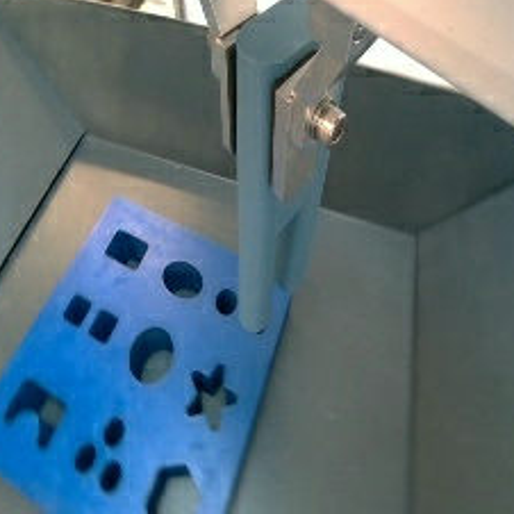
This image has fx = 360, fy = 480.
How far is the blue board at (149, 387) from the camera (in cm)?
33.4
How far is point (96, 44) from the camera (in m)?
0.46
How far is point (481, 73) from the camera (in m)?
0.06
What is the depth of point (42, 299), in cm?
41.7
